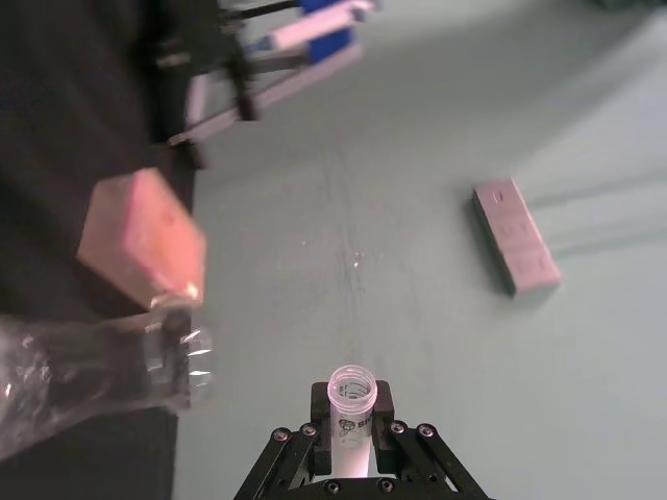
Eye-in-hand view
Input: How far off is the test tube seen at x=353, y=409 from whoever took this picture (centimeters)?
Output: 14.2 centimeters
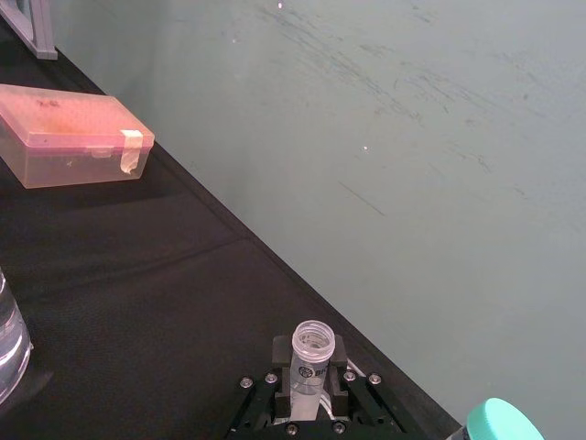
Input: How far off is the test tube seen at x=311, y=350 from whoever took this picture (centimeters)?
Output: 14.4 centimeters
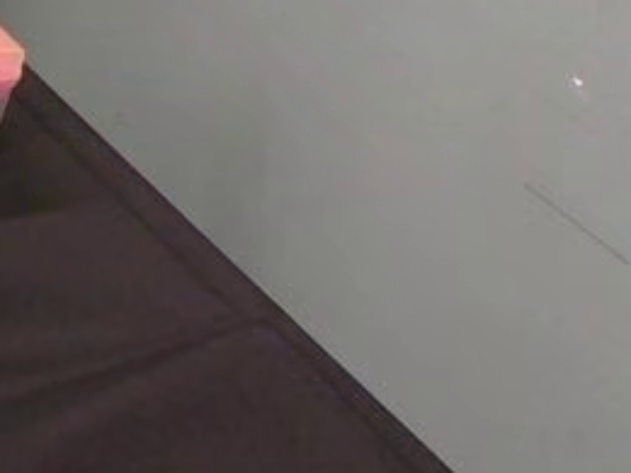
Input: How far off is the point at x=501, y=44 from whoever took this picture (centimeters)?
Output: 69.6 centimeters
